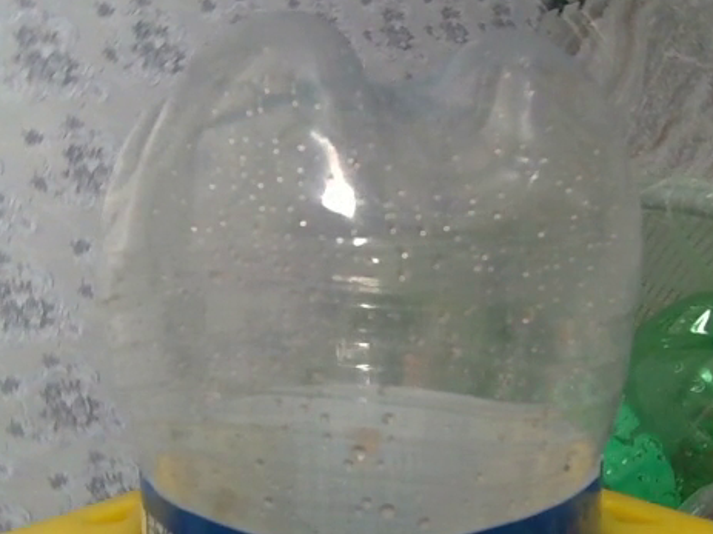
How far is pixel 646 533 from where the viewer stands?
0.231 ft

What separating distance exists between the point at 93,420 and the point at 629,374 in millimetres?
422

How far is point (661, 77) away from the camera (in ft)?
1.860

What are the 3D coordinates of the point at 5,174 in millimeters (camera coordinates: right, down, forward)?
(-256, -67, 441)

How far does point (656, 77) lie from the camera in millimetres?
572

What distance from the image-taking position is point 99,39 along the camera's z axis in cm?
47.6

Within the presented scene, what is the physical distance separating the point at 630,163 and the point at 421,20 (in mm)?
274

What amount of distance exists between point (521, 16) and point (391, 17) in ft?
0.688

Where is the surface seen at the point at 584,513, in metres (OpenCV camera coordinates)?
(0.025, 0.027, 0.064)

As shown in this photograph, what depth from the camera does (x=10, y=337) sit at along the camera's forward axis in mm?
445

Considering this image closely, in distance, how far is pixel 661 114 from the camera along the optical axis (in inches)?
21.59

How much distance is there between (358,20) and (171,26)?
0.195 m

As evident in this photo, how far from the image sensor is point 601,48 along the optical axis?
2.117 ft

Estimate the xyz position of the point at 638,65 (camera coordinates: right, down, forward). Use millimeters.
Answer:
(276, -197, 595)

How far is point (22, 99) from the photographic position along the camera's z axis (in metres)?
0.446

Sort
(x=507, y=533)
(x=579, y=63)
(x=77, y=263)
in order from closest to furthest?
(x=507, y=533)
(x=77, y=263)
(x=579, y=63)

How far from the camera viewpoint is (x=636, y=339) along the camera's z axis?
20.8 centimetres

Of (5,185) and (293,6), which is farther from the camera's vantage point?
(293,6)

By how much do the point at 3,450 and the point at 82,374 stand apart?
0.076 m

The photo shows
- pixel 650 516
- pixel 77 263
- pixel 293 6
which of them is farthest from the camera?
pixel 293 6

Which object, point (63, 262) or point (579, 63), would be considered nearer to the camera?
point (63, 262)

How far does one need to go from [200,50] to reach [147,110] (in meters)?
0.073

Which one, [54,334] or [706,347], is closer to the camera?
[706,347]
